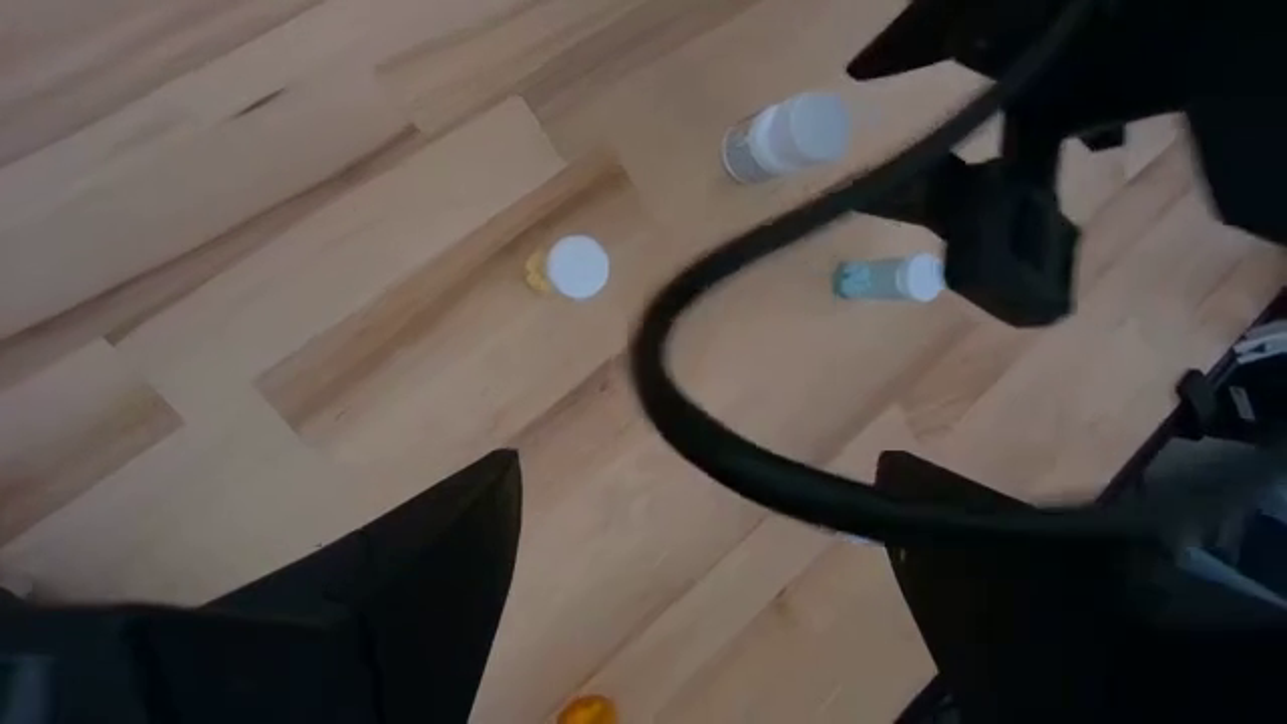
Carrying the white cap at <578, 258> to the white bottle at <793, 137> means a horizontal move to the right in the frame.
The way the white cap at <578, 258> must go, vertically in the frame, to land at the white bottle at <793, 137> is up.
